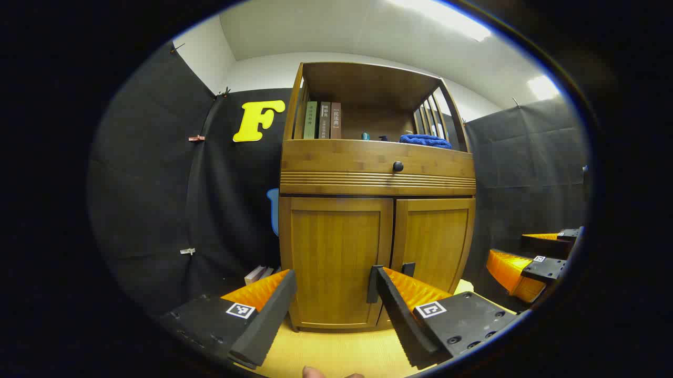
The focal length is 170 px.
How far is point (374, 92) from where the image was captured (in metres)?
0.659

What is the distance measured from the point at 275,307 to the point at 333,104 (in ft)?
2.534

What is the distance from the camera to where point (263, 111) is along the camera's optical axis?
843 millimetres

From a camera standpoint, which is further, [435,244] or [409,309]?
[435,244]

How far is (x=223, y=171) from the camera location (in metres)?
0.781

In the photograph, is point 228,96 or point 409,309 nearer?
point 409,309

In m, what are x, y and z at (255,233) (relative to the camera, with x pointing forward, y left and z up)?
(0.802, 0.424, -0.250)

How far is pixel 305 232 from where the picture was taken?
0.396m

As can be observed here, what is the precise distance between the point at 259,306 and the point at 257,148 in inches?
35.62

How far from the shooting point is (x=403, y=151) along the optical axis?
1.310 ft

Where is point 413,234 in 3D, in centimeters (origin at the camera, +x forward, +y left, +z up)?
(39.3, -20.3, -12.6)

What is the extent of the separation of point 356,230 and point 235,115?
101.7cm

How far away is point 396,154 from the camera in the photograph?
1.311 feet

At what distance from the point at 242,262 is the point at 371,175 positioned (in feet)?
2.947

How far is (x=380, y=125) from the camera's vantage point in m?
0.809

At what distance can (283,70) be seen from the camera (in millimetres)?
903

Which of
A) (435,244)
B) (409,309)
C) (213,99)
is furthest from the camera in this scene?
(213,99)

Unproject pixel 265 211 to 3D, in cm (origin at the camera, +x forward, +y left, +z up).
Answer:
(81.0, 35.8, -11.6)

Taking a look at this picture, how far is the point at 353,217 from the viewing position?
1.310 feet

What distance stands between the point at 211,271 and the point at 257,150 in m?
0.883

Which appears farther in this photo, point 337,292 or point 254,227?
point 254,227

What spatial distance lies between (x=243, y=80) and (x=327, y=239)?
135.0 cm

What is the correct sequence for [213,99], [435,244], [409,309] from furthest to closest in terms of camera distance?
[213,99] → [435,244] → [409,309]
